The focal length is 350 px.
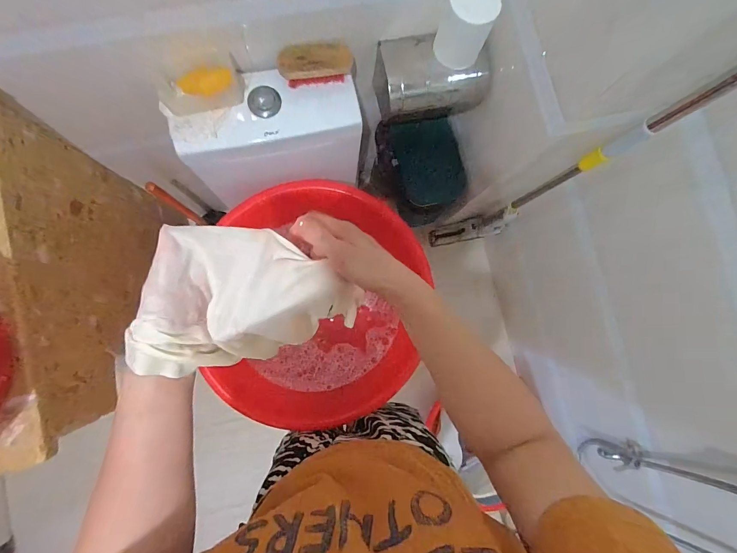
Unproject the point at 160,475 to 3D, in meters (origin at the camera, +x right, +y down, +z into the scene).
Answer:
(-0.179, 0.171, 0.296)

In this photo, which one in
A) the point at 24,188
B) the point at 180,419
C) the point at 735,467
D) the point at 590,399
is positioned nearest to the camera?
the point at 180,419

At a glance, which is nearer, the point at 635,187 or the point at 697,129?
the point at 697,129

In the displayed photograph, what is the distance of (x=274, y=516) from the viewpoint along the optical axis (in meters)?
0.299

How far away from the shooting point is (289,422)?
78.0 centimetres

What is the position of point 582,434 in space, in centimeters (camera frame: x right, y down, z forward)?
(66.0, 48.9, 106.5)

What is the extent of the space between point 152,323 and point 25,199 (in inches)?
20.25

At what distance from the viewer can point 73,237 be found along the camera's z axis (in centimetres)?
67.8

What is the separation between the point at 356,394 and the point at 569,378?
73.9cm

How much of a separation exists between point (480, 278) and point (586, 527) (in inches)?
50.04

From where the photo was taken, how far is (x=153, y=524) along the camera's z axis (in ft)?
0.958

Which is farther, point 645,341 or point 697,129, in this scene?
point 645,341

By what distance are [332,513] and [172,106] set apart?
67.1cm

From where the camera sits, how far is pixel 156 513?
294 mm

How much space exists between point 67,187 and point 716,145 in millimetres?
1173

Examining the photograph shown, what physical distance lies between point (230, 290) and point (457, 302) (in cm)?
132.2

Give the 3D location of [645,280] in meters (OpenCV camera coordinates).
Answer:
(0.611, 0.008, 0.760)

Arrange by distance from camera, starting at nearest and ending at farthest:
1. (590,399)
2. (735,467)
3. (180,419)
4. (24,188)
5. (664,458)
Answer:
(180,419) → (24,188) → (735,467) → (664,458) → (590,399)

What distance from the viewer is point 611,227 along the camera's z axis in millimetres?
819

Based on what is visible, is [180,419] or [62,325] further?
[62,325]

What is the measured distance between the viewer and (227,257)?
0.313 meters

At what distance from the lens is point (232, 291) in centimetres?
30.9

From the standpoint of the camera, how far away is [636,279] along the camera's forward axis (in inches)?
30.82
